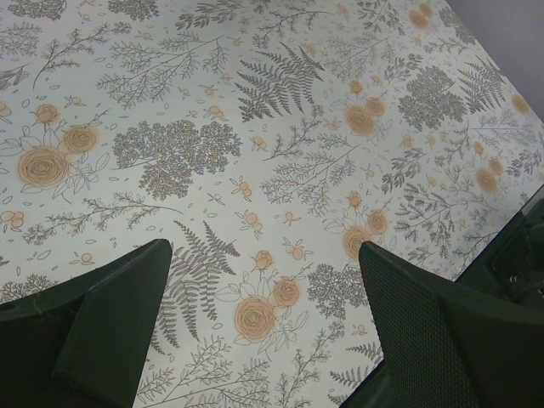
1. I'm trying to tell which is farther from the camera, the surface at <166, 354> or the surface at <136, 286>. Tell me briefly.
My answer is the surface at <166, 354>.
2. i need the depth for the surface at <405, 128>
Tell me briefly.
Maybe 46.8 cm.
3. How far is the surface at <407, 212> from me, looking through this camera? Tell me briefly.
41.8 cm, roughly.
